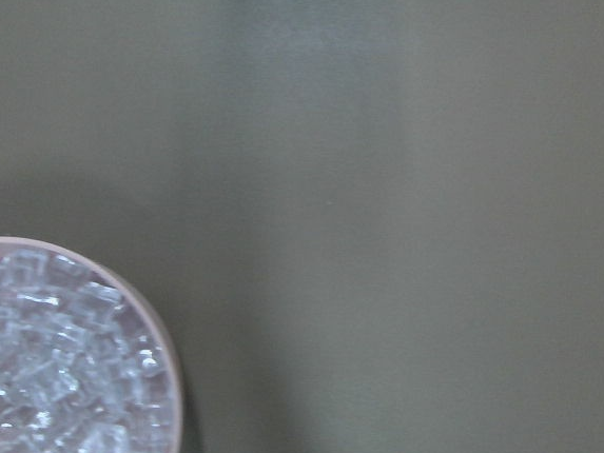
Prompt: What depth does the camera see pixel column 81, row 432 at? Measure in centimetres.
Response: 31.7 cm.

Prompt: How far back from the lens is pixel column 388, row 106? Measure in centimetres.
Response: 37.2 cm.

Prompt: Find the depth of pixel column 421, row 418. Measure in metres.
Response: 0.365 m.

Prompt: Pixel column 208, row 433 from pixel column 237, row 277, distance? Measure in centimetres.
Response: 11.9 cm.

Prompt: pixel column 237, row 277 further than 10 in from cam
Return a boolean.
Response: True

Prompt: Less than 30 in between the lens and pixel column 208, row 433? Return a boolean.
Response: True

